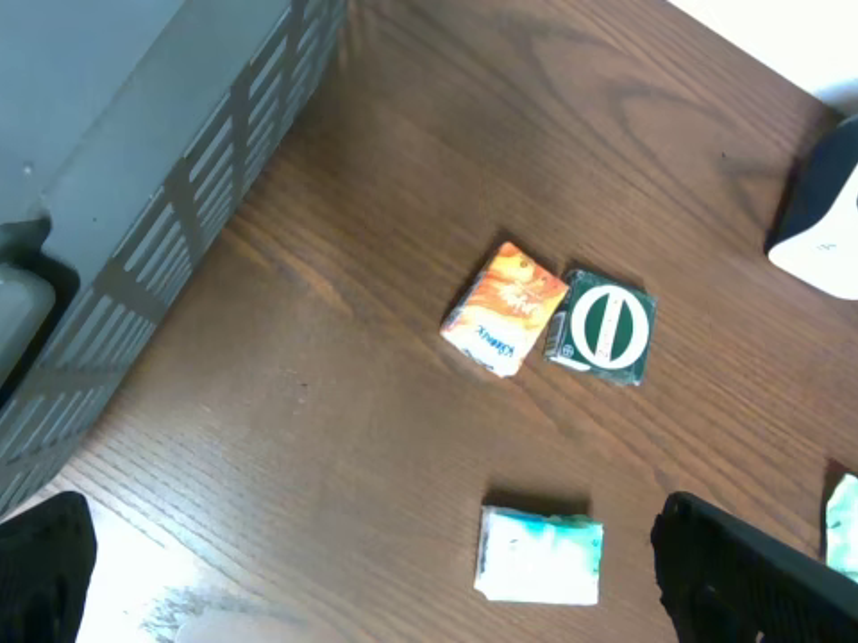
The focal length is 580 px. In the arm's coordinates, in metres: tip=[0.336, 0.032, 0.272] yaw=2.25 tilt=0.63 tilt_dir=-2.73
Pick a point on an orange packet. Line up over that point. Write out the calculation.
Orange packet: at (497, 320)
Spot straight below the gripper: (282, 441)
Offset right in the image ≈ 0.131 m
Offset up in the image ≈ 0.077 m
Image right, in the arm's axes = (cos(yaw), sin(yaw)) = (cos(2.25), sin(2.25)) = (-0.628, 0.778)
Image up, in the arm's axes = (-sin(yaw), cos(yaw)) = (-0.778, -0.628)
Move = offset right × image right + offset up × image up = 0.131 × (-0.628, 0.778) + 0.077 × (-0.778, -0.628) = (-0.142, 0.054) m
New position = tip + move = (0.336, 0.032) + (-0.142, 0.054) = (0.194, 0.086) m
Distance to move = √((-0.142)² + 0.054²) = 0.152 m
Lined up before moving (within 0.02 m)? 0.152 ≥ 0.02, so no
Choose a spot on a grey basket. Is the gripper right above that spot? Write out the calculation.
Grey basket: at (143, 177)
Spot straight below the gripper: (282, 441)
Offset right in the image ≈ -0.053 m
Offset up in the image ≈ 0.088 m
Image right, in the arm's axes = (cos(yaw), sin(yaw)) = (cos(2.25), sin(2.25)) = (-0.628, 0.778)
Image up, in the arm's axes = (-sin(yaw), cos(yaw)) = (-0.778, -0.628)
Move = offset right × image right + offset up × image up = -0.053 × (-0.628, 0.778) + 0.088 × (-0.778, -0.628) = (-0.035, -0.096) m
New position = tip + move = (0.336, 0.032) + (-0.035, -0.096) = (0.301, -0.064) m
Distance to move = √((-0.035)² + (-0.096)²) = 0.102 m
Lined up (within 0.02 m)? 0.102 ≥ 0.02, so no
